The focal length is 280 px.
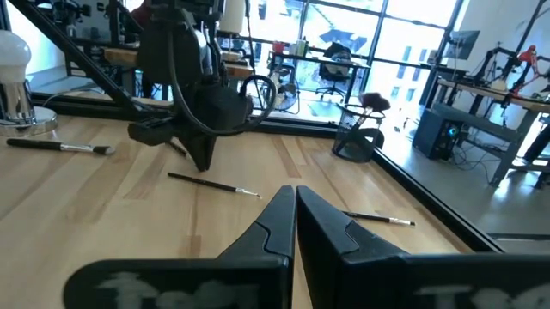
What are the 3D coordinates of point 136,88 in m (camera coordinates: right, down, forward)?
(-0.790, -0.364, 1.603)

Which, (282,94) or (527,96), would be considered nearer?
(527,96)

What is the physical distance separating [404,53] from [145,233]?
4.997m

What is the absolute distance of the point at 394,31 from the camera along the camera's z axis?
170.82 inches

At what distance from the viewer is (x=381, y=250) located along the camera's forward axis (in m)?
0.060

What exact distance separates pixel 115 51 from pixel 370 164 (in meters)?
1.492

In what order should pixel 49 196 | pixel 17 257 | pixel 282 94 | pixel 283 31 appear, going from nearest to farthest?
pixel 17 257 < pixel 49 196 < pixel 282 94 < pixel 283 31

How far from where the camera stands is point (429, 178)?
2.626 meters

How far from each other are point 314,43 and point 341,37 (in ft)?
1.417

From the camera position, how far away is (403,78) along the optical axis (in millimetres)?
4491

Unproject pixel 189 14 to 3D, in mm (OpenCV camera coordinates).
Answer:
(-90, -148, 298)

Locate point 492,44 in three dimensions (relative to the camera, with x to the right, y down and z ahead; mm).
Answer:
(2661, -1308, 3352)

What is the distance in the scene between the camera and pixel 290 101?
12.643ft

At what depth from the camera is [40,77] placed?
332.4 centimetres

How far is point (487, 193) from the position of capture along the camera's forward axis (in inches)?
99.05

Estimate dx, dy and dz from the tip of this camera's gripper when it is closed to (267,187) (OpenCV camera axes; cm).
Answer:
(-1.9, 3.4, 30.9)

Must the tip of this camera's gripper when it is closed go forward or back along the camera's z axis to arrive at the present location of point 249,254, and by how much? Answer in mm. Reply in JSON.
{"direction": "back", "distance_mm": 51}

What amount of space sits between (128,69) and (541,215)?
10.678ft

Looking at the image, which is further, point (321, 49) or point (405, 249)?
point (321, 49)

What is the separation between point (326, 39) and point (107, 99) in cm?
423.1

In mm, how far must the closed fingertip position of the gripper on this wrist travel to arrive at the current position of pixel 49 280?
242

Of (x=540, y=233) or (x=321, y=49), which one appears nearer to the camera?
(x=540, y=233)

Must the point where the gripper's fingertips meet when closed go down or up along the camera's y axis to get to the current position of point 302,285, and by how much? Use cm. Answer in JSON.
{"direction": "down", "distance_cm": 10.7}

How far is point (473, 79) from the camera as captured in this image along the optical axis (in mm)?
3338

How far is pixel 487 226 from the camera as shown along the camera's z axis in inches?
78.90

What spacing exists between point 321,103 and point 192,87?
4115mm

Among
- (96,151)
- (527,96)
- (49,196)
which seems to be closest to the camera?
(49,196)
